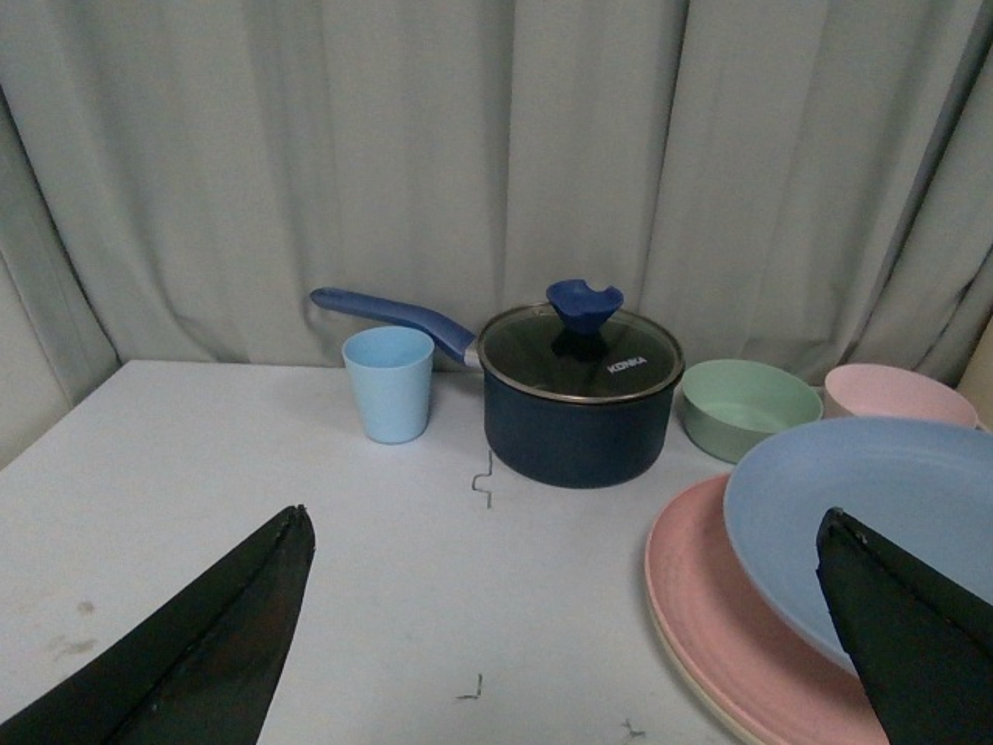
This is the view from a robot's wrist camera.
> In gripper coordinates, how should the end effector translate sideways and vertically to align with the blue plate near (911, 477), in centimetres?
28.6 right, 20.7 down
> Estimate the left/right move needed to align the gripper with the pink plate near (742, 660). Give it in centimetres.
13.4 right
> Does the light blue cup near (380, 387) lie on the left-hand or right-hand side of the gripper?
left
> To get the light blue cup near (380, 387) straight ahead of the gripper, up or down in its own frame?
down
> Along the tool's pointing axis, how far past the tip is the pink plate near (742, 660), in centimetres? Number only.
15.1
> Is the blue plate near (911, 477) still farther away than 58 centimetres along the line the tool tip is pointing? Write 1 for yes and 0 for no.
0
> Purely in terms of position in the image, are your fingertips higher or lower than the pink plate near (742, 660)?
higher
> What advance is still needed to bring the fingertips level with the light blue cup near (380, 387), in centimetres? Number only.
35.8
